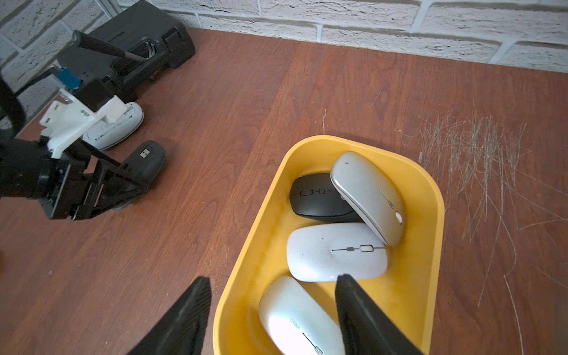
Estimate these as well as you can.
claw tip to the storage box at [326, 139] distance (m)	0.179
